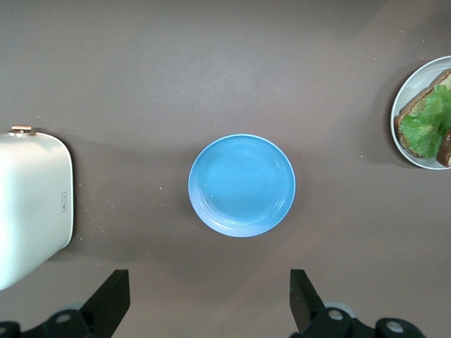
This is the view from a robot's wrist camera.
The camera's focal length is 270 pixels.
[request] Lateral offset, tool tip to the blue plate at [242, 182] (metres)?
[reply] Right: 0.037 metres.
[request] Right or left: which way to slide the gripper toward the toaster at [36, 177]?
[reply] Left.
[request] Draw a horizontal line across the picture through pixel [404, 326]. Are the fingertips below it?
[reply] No.
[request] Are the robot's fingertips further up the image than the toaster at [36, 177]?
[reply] No.
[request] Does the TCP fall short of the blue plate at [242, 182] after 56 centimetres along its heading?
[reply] No.
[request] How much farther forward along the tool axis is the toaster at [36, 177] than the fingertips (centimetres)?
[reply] 25.2 centimetres.
